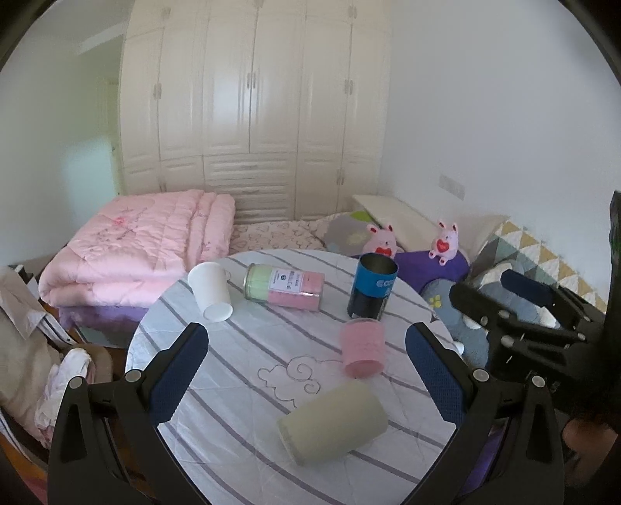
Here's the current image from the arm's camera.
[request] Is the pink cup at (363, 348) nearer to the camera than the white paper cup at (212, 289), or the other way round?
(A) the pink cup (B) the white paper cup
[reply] (A) the pink cup
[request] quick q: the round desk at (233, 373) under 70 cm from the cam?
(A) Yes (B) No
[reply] (A) Yes
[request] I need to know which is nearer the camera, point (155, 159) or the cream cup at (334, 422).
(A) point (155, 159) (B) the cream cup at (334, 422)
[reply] (B) the cream cup at (334, 422)
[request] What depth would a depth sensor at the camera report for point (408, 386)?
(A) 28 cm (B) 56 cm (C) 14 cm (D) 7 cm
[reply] (A) 28 cm
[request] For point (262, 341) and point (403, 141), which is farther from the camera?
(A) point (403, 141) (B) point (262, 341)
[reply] (A) point (403, 141)
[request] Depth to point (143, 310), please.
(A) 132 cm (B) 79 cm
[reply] (B) 79 cm
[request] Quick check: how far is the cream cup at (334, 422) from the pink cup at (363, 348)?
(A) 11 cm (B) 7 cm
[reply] (A) 11 cm
